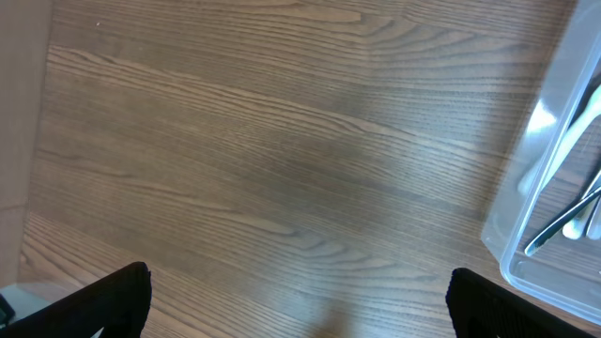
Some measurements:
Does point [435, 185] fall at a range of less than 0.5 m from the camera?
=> yep
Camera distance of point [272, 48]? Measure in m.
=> 0.397
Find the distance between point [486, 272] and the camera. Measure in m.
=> 0.359
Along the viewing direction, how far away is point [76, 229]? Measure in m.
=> 0.496
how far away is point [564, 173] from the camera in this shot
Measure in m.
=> 0.332
